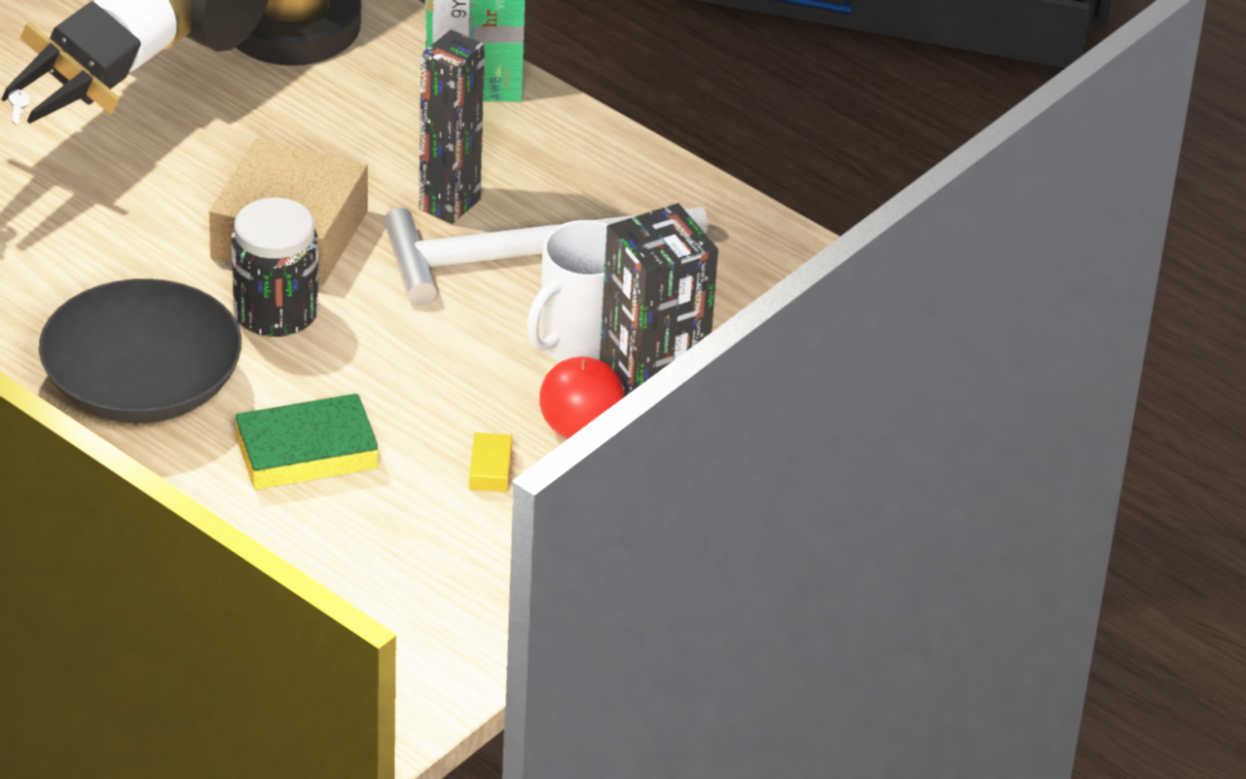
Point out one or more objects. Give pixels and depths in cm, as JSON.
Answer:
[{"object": "box", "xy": [655, 292], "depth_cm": 344.5}, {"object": "jar", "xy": [274, 267], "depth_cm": 355.3}]

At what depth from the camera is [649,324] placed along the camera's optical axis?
346.6cm

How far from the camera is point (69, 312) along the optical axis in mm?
3566

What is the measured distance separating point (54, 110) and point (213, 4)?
19.7 centimetres

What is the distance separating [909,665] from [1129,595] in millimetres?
1218

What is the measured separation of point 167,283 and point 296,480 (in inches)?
9.65

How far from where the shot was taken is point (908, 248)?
3.103m

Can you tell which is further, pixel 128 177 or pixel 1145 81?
pixel 128 177

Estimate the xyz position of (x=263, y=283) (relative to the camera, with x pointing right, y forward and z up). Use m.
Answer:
(-0.319, 3.566, 0.094)

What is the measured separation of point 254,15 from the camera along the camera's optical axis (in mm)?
3816

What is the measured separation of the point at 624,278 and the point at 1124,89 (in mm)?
474

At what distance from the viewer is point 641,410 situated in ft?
9.482

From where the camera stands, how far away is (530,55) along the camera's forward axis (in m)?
5.387

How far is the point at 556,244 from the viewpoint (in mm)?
3591

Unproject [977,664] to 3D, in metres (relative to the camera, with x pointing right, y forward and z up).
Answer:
(0.319, 3.617, -0.248)

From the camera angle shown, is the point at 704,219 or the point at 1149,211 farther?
the point at 704,219

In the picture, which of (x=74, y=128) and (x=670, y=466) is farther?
(x=74, y=128)

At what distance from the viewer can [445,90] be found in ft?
11.961
